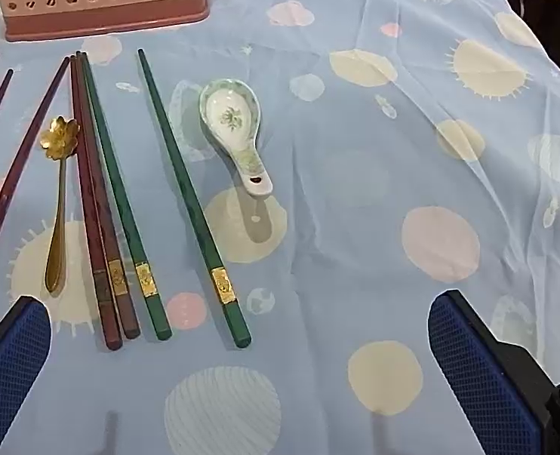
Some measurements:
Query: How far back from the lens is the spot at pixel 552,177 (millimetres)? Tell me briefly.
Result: Somewhere near 270 mm.
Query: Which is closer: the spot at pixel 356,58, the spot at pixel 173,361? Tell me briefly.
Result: Should be the spot at pixel 173,361.
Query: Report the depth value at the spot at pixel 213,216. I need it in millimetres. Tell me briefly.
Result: I'd estimate 245 mm.
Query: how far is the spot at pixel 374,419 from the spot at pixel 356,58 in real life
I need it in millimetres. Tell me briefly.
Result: It comes to 254 mm.
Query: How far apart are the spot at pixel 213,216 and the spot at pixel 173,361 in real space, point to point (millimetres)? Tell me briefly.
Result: Just about 82 mm.
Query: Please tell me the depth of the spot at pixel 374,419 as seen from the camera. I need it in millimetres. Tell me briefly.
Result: Its depth is about 184 mm.
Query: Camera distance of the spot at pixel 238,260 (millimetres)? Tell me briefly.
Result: About 231 mm.
